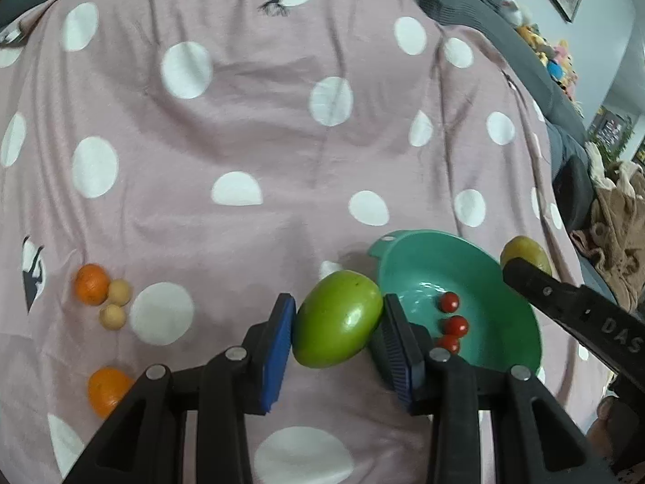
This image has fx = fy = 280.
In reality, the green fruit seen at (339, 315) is 2.9 cm wide.
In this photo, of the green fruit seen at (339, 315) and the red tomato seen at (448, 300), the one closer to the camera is the green fruit.
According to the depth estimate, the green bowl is 32.3 cm from the camera.
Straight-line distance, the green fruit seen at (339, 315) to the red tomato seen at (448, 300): 25.7 cm.
